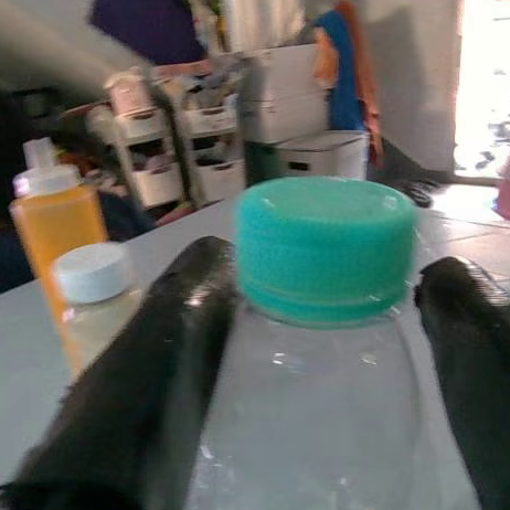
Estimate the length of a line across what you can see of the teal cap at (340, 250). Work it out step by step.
Physical size ≈ 3.0 cm
Opposite edges: (236, 250), (412, 250)
Size in pixels = 412 − 236 = 176 px
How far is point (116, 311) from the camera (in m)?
0.241
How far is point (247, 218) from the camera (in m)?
0.074
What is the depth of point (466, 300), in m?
0.077
